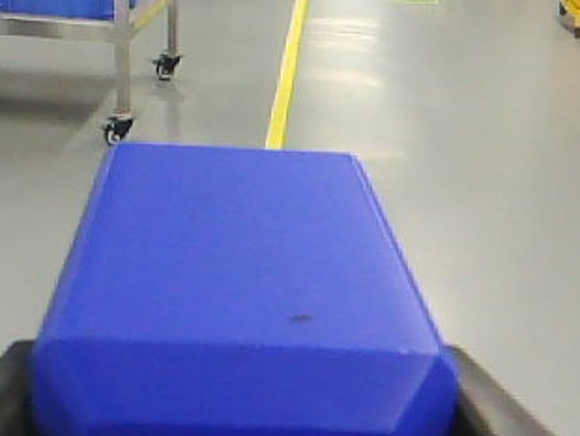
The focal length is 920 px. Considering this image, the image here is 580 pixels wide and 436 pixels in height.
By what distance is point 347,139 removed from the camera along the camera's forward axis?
3028 mm

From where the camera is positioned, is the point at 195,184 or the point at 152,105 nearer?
the point at 195,184

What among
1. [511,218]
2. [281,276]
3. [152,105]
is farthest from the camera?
[152,105]

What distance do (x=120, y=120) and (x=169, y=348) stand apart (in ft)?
9.263

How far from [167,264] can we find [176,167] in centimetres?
3.4

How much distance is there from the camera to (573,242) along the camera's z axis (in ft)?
8.061

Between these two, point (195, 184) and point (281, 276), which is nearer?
point (281, 276)

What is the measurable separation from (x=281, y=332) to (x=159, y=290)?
18mm

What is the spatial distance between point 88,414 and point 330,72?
11.993ft

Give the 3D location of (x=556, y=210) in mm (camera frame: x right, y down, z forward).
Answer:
(739, -22, 2629)

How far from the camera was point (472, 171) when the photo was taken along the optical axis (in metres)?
2.846

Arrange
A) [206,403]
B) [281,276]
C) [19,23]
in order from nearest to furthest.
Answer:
[206,403]
[281,276]
[19,23]

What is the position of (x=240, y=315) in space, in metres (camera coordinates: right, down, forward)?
(-0.006, 0.011, 0.109)

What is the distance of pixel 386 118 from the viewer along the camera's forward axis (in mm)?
3235

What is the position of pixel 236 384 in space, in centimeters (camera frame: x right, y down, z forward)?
(-0.5, 1.7, 9.6)

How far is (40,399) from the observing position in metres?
0.096

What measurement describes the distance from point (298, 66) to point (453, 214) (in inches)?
54.58

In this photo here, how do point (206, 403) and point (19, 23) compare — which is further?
point (19, 23)

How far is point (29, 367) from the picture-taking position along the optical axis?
0.100 m

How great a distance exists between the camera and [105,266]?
0.115 m

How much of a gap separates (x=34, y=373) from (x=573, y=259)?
2391mm

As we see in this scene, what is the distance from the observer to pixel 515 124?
324.0 cm

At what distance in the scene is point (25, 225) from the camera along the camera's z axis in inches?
92.83
